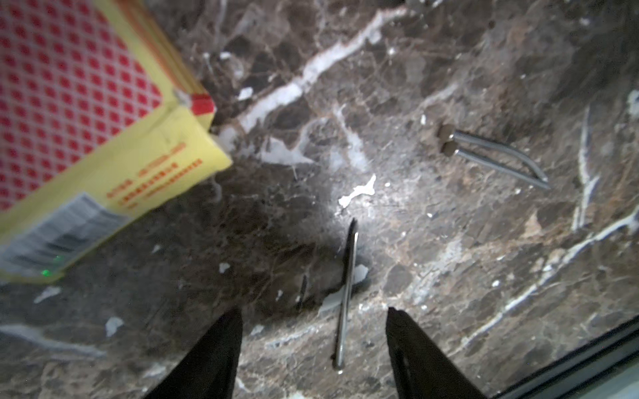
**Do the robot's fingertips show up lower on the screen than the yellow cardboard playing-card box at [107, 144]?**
Yes.

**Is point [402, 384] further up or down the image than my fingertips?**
Down.

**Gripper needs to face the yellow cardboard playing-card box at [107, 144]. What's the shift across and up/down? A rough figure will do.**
Left by 49 millimeters / up by 74 millimeters.

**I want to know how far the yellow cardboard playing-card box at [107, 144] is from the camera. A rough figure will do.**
Approx. 53 millimeters.

